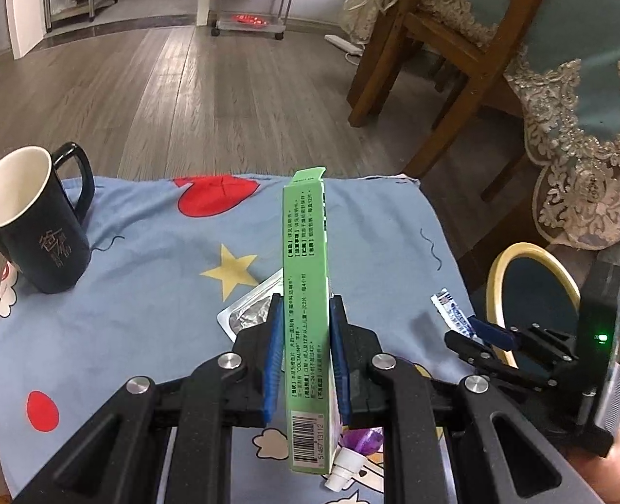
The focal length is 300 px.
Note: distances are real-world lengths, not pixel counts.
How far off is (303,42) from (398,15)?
0.788 metres

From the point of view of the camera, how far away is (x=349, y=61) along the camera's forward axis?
3.853 ft

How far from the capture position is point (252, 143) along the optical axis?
0.719 meters

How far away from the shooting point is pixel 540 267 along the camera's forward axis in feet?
1.228

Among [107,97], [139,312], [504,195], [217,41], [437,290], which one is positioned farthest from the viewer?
[217,41]

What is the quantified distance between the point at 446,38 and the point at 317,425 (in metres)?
0.694

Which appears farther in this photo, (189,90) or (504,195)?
(504,195)

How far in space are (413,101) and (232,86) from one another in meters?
0.750

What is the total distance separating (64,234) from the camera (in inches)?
7.10

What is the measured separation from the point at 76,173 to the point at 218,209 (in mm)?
537

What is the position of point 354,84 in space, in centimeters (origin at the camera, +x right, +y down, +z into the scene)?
(15.3, -56.3, 89.0)

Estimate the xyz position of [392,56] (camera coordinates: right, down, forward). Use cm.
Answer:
(22.8, -52.8, 66.8)

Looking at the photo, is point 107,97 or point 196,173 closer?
point 196,173

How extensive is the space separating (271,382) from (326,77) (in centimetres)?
117.9

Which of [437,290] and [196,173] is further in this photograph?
[196,173]

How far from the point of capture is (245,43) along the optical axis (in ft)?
3.480

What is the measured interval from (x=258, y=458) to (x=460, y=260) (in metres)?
0.541

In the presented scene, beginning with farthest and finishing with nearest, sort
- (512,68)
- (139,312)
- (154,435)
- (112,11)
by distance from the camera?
(112,11) > (512,68) > (139,312) > (154,435)

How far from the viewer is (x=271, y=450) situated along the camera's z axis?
0.201 meters

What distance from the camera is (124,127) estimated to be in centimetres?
64.8

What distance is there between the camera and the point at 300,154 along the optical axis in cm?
73.9

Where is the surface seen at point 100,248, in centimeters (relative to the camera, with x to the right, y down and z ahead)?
(-20.1, 0.0, 23.8)

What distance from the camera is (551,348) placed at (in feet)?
0.586
